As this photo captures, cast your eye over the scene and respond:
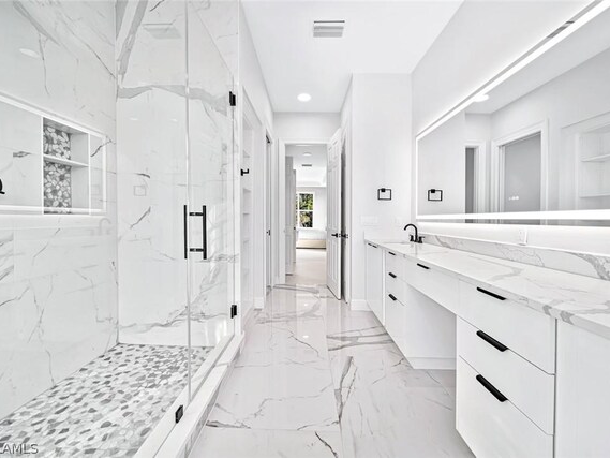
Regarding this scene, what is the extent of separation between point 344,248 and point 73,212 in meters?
2.86

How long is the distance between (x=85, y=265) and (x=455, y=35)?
3304 millimetres

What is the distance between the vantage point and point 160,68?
208 centimetres

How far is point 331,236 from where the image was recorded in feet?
14.7

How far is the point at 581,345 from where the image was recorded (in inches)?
30.5

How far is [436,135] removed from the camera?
2786 mm

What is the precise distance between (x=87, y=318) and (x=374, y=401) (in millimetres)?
1941

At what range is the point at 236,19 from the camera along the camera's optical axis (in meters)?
2.33

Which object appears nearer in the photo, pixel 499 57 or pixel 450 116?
pixel 499 57

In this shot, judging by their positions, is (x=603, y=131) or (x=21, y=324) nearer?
(x=603, y=131)

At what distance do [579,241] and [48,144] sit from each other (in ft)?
9.52

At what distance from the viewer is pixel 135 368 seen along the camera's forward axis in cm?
198

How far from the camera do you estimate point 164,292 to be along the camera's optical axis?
2092mm

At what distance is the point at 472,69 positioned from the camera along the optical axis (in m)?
2.23

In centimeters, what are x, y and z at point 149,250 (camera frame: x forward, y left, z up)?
(221, 113, -16)

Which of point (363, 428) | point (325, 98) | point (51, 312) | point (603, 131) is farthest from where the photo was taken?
point (325, 98)

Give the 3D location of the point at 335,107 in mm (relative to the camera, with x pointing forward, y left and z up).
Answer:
(4564, -446, 1805)

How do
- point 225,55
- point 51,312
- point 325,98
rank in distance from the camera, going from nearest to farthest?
point 51,312 → point 225,55 → point 325,98

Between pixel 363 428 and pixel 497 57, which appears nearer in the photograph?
pixel 363 428

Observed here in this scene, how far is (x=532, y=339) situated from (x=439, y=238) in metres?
1.91

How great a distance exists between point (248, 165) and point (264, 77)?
1.19 m

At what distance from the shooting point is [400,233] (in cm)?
348

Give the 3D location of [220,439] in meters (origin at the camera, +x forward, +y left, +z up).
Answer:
(1.46, 0.40, -1.00)
